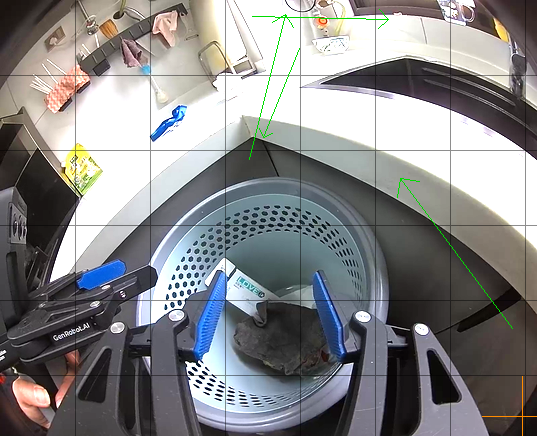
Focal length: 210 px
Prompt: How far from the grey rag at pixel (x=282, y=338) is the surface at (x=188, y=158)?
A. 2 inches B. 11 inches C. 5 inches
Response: B

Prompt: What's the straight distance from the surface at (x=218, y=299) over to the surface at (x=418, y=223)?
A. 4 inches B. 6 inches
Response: B

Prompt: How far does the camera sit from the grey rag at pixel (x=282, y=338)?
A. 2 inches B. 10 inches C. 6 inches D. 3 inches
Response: B

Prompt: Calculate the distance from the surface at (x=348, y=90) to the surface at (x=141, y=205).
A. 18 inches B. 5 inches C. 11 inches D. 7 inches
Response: C

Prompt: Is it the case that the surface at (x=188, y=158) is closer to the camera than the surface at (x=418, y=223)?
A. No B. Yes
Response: A

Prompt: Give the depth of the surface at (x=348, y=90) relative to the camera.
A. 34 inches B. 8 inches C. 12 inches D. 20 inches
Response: B

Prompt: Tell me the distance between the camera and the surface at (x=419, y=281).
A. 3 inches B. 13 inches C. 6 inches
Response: C

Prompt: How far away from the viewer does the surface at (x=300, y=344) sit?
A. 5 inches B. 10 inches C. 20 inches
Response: B

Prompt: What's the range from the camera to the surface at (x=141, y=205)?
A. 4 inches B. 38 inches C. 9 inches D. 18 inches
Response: C

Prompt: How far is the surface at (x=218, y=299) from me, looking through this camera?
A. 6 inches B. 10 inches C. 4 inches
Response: C

